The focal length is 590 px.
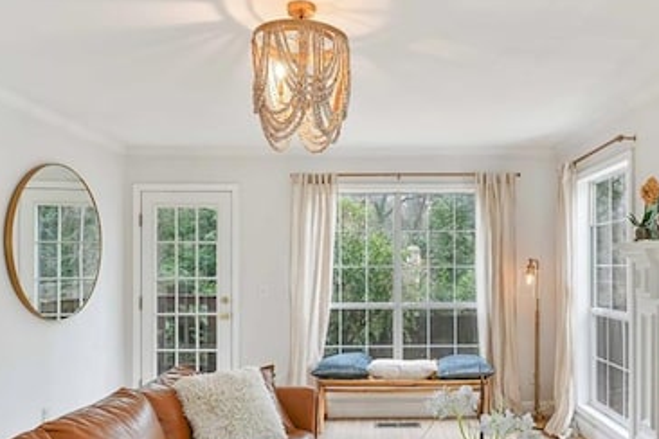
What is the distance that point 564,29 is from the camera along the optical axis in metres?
2.62

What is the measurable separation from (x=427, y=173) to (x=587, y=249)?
1.55m

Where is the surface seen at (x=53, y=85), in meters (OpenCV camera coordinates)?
(-1.63, -0.79, 3.78)

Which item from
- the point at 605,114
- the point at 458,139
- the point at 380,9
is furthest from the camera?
the point at 458,139

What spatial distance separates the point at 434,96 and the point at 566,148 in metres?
1.84

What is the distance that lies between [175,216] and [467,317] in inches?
113

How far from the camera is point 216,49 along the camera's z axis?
3018 mm

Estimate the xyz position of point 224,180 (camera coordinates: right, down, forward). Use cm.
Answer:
(-94, -34, 557)

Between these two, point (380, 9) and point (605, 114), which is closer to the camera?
point (380, 9)

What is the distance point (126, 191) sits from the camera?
5.65 metres

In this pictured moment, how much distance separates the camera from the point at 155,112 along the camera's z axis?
171 inches

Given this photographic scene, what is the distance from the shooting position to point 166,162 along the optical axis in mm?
5648

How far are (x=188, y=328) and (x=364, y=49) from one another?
11.5 feet

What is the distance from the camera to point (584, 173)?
14.7ft

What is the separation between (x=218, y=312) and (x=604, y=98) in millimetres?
3686

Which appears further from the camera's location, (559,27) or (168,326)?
(168,326)

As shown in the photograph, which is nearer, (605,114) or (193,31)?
(193,31)

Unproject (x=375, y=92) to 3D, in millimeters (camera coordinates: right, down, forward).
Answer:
(289, -762, 3634)

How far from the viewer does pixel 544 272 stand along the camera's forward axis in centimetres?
518

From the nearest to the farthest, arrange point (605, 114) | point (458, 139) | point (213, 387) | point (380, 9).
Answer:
point (380, 9), point (213, 387), point (605, 114), point (458, 139)

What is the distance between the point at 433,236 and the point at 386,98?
6.55 feet

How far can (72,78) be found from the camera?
3630mm

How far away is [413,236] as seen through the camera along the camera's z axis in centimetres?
544
